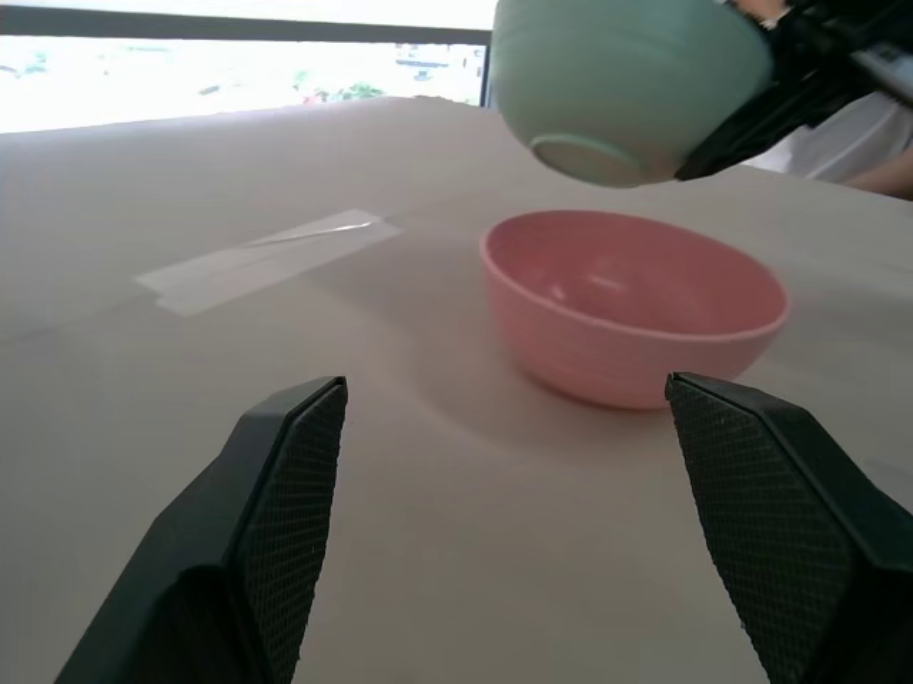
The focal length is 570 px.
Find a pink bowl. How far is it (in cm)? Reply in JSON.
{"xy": [609, 302], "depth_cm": 30.5}
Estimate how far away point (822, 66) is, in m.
0.210
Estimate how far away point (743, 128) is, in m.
0.222
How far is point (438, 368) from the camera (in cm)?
26.6
